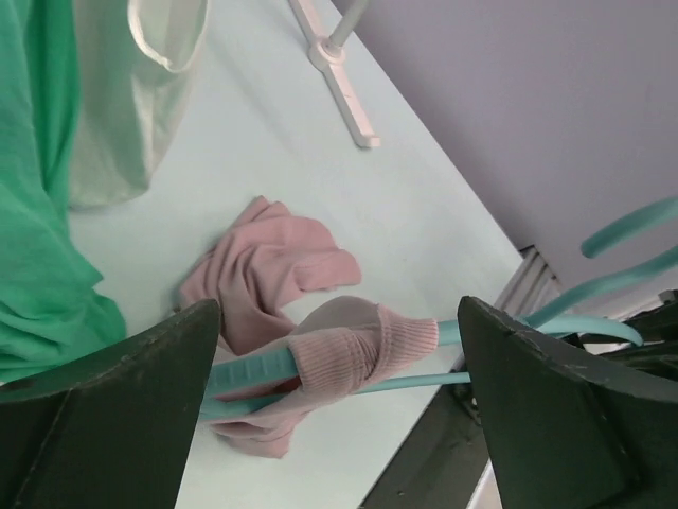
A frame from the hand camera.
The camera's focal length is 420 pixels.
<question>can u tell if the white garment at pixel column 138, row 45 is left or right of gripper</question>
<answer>The white garment at pixel column 138, row 45 is positioned to the gripper's left.</answer>
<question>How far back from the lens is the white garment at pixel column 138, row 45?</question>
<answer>The camera is separated from the white garment at pixel column 138, row 45 by 27.4 cm.</answer>
